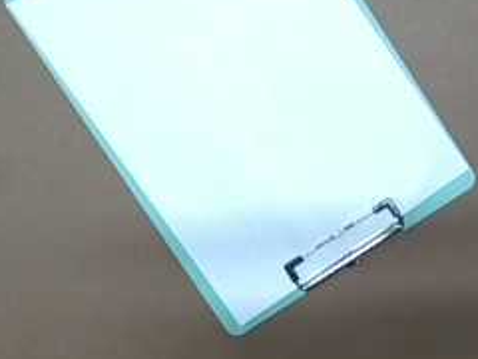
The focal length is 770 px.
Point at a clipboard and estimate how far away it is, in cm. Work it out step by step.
Location: (204, 32)
Endpoints: (116, 168), (363, 3)
Size in pixels = √((363 − 116)² + (168 − 3)²) = 297 px
True size ≈ 22.1 cm
Distance from the camera = focal length × true size / size in pixels = 770 × 22.1 / 297 = 57.3 cm
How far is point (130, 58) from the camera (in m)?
0.57
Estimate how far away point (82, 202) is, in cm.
58.5
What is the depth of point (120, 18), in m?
0.57
